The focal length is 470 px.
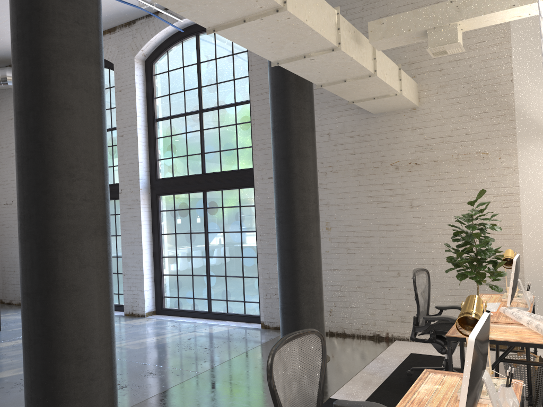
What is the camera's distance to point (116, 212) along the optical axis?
933 centimetres

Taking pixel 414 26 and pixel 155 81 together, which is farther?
pixel 155 81

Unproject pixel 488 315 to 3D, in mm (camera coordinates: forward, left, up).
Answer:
(2067, -952, -459)

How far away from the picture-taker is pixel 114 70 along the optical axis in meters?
8.86

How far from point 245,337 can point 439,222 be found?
3.08 m

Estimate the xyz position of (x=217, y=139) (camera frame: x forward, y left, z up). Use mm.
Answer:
(8036, 929, 1216)

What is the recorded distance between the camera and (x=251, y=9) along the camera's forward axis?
2.98 metres

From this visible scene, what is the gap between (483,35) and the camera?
5588 mm

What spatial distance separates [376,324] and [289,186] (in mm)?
2361

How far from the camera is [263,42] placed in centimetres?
353

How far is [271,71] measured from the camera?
547 cm

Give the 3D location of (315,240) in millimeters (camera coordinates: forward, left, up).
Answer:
(5391, -508, -345)

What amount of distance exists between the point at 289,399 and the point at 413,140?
4.50m

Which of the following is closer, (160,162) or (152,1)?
(152,1)

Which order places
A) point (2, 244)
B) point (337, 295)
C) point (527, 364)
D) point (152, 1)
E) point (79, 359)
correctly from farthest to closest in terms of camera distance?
1. point (2, 244)
2. point (152, 1)
3. point (337, 295)
4. point (527, 364)
5. point (79, 359)

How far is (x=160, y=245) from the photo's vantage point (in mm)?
8670

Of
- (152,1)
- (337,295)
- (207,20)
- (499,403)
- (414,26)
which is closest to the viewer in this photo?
(499,403)

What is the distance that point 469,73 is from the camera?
567 centimetres

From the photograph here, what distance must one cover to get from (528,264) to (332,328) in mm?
2649

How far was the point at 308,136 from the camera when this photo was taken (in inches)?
212

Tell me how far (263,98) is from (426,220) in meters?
3.03

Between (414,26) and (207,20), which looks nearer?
(207,20)

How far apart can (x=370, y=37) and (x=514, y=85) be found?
2.50 metres
